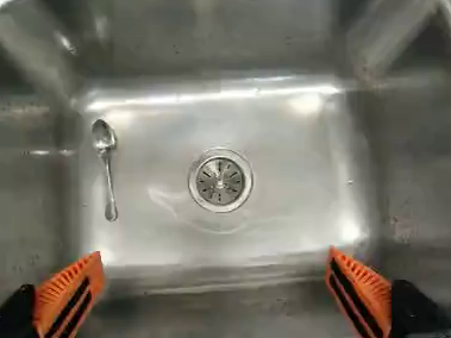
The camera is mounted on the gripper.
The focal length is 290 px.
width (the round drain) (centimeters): 11.1
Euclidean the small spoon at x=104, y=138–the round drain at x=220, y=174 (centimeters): 21.1
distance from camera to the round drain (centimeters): 51.2
